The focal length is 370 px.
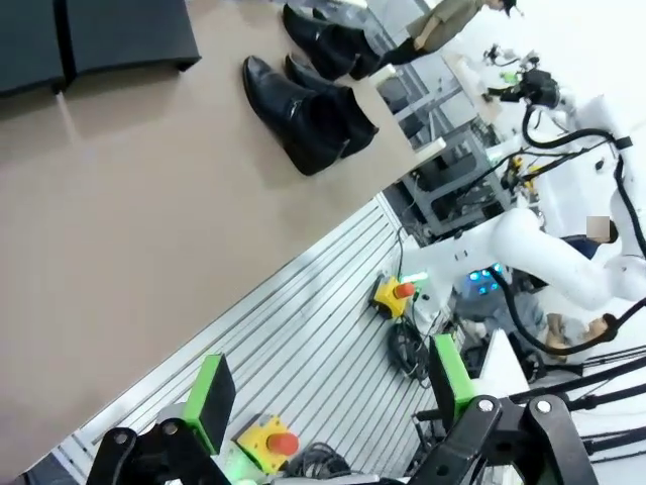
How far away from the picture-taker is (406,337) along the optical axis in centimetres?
92.7

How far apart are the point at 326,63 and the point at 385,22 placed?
12.988 ft

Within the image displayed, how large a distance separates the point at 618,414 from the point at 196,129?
284.4cm

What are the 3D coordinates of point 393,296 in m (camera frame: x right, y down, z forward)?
(0.165, 0.117, 0.879)

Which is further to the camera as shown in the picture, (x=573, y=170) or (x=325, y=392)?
(x=573, y=170)

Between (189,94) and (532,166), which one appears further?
(532,166)

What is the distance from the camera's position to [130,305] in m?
0.39

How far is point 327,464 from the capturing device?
627 mm

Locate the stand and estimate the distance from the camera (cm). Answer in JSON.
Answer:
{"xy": [101, 35], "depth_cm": 36.6}

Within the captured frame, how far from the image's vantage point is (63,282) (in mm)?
333

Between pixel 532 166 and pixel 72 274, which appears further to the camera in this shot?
pixel 532 166

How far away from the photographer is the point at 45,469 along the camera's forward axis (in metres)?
0.33

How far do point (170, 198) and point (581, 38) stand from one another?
378.9 cm

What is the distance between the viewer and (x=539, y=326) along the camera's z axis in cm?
261.7

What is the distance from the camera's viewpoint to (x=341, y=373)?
30.30 inches

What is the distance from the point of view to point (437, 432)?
35.77 inches

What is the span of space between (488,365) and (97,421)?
3.574 feet

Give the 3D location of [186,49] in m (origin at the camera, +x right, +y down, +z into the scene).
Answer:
(-0.215, -0.307, 0.479)
